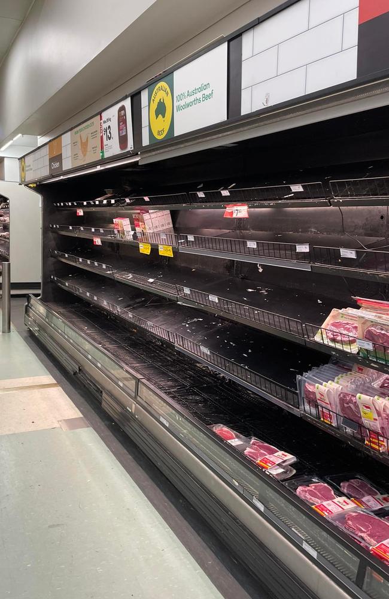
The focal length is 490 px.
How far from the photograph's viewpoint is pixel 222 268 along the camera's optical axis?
3.80 meters

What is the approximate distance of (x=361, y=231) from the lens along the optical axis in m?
2.59

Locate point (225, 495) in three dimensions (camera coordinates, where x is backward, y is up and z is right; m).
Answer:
(-2.27, -0.91, 0.15)

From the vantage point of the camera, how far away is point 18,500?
269 centimetres

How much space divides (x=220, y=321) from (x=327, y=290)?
1011mm

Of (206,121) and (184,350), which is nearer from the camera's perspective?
(206,121)

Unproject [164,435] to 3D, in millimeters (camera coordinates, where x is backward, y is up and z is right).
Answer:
(-2850, -793, -172)

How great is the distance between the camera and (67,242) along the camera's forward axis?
20.9 ft

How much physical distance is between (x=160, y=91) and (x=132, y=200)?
1482mm

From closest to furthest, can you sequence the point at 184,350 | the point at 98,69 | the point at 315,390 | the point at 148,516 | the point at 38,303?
1. the point at 315,390
2. the point at 148,516
3. the point at 184,350
4. the point at 98,69
5. the point at 38,303

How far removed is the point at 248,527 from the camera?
2105mm

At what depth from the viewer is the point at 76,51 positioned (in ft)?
16.2

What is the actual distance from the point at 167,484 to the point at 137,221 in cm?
212

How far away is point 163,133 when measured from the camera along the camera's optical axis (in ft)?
9.64

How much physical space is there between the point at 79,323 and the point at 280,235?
282 centimetres

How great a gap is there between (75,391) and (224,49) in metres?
3.19

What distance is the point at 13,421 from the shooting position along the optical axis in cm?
376

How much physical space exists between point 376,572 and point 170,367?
244cm

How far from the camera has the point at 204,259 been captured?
404 cm

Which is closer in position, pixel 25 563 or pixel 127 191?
pixel 25 563

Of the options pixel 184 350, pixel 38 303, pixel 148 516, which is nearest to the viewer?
pixel 148 516

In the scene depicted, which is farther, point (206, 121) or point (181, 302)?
point (181, 302)

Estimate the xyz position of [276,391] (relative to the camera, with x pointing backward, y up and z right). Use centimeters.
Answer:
(-248, -46, 41)
